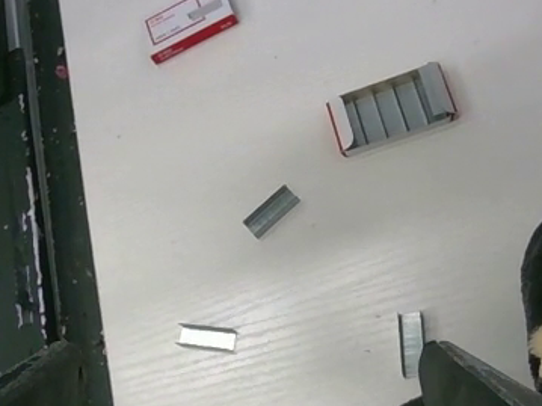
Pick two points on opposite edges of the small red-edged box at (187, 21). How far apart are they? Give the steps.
True span ≈ 6.4 cm
Edge pixels: (150, 41), (229, 0)
Apparent span = √((229 − 150)² + (41 − 0)²) = 89 px
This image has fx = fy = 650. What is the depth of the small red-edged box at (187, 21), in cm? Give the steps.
Distance from the camera = focal length × true span / apparent span = 650 × 6.4 / 89 = 46.7 cm
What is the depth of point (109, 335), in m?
0.424
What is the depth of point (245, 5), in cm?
47.1
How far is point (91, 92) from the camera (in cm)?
49.3
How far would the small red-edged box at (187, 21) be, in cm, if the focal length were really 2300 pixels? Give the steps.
Distance from the camera = focal length × true span / apparent span = 2300 × 6.4 / 89 = 165.4 cm
